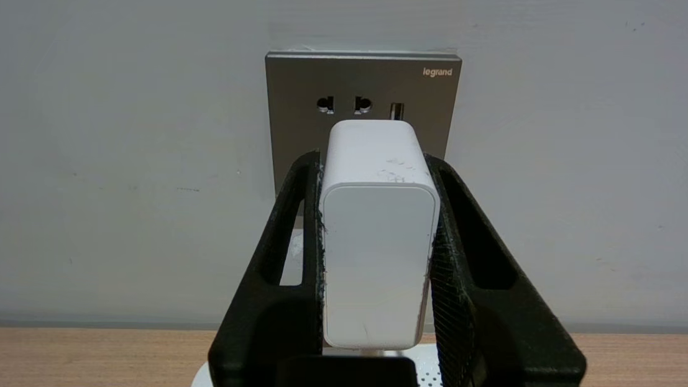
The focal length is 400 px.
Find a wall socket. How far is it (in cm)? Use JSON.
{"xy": [299, 122], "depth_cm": 17.8}
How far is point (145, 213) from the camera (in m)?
0.205
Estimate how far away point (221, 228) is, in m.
0.213
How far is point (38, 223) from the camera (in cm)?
20.7
